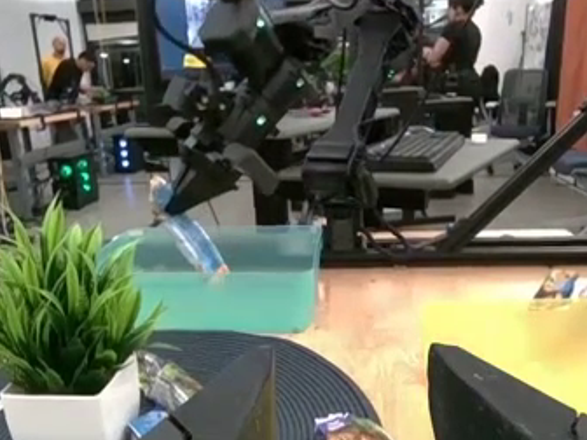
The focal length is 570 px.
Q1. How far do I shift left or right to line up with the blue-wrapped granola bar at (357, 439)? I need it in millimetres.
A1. Lining my fingers up with the blue-wrapped granola bar at (357, 439) takes a sideways move of 31 millimetres to the right.

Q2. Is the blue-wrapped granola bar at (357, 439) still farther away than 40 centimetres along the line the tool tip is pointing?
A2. no

